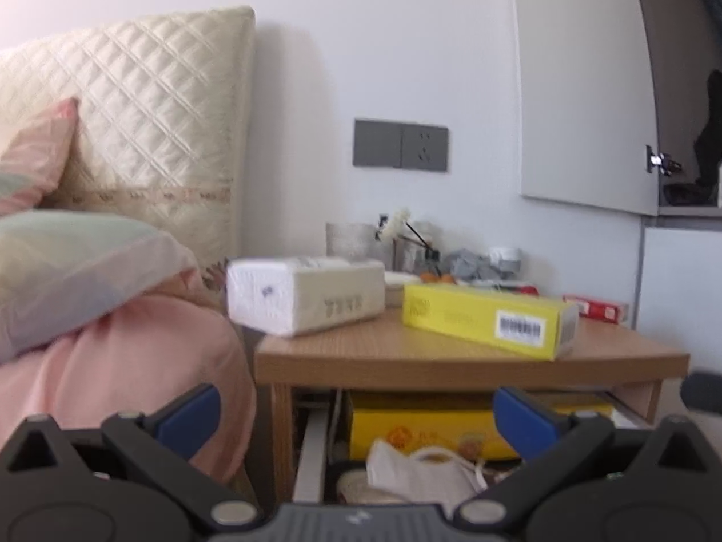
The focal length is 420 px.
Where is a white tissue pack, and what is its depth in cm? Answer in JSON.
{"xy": [302, 295], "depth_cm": 33.4}
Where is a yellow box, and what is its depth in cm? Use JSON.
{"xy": [422, 424], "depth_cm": 33.6}
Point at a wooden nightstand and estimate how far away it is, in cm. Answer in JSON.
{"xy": [422, 355], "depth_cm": 30.7}
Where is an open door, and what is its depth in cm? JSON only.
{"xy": [582, 80], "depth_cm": 68.9}
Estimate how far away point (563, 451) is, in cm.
7.5
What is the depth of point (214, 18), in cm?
56.2
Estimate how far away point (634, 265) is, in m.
0.78
